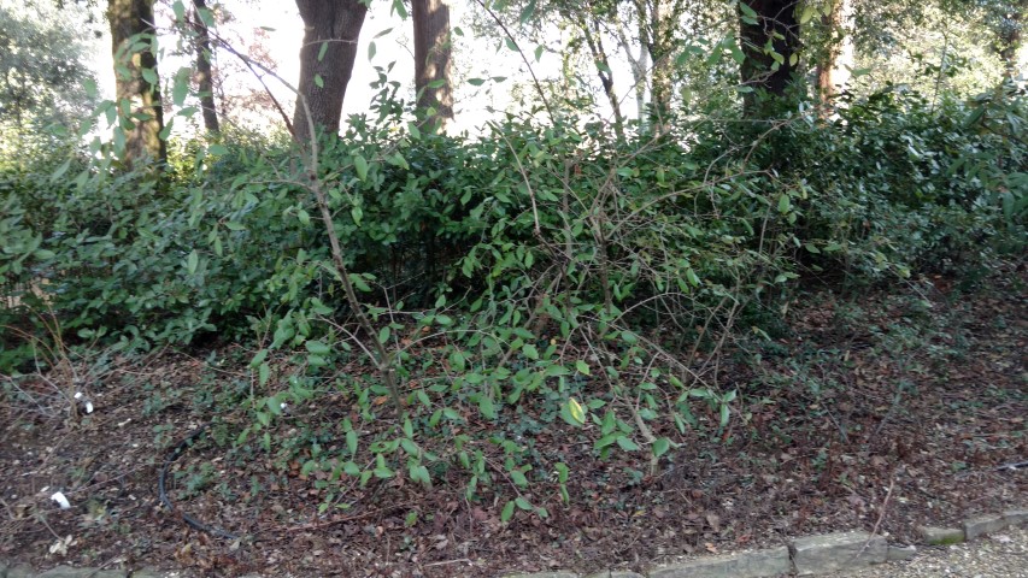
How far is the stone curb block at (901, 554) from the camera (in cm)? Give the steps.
Edge pixels: (887, 553), (916, 553)
Actual span ≈ 15.2 cm
Span in the image = 916 - 887 = 29 px
Focal length ≈ 770 px
Depth = focal length × actual span / span in the image = 770 × 15.2 / 29 = 403.6 cm
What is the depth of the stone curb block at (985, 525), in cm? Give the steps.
Edge pixels: (963, 532), (1005, 518)
Actual span ≈ 23.9 cm
Span in the image = √((1005 - 963)² + (532 - 518)²) = 44 px
Depth = focal length × actual span / span in the image = 770 × 23.9 / 44 = 418.2 cm
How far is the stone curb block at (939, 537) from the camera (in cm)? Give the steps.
Edge pixels: (920, 535), (964, 535)
Actual span ≈ 23.8 cm
Span in the image = 964 - 920 = 44 px
Depth = focal length × actual span / span in the image = 770 × 23.8 / 44 = 416.5 cm
